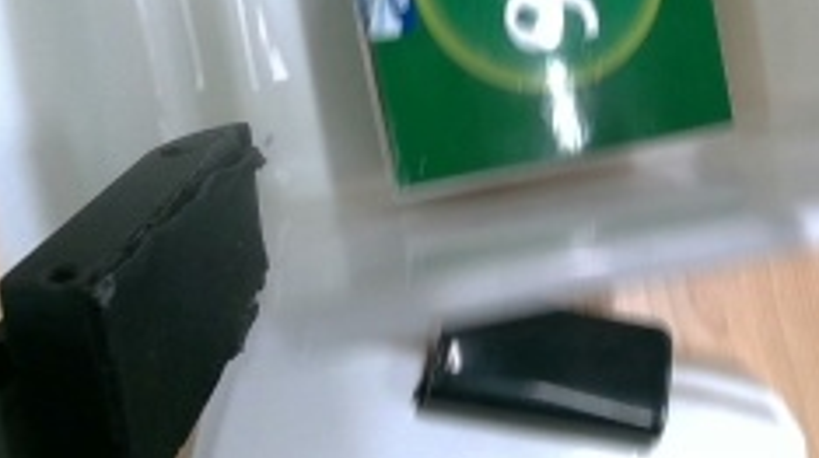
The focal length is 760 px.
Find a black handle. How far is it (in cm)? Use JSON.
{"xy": [544, 375], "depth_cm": 20.7}
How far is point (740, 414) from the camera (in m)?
0.250
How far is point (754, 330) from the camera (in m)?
0.251
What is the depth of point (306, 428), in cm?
23.1
